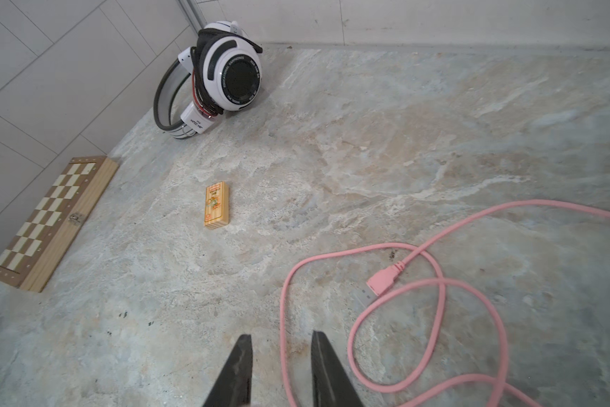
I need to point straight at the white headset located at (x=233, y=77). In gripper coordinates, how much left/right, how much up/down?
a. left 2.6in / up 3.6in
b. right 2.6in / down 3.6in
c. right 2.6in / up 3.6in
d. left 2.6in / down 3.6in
a
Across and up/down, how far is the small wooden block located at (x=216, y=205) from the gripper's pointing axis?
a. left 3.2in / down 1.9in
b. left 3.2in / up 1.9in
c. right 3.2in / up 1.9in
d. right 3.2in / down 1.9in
a
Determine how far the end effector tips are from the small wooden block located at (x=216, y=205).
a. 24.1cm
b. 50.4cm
a
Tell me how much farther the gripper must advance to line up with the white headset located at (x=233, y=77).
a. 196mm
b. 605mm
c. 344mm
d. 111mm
c
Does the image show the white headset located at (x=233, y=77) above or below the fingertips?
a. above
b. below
a
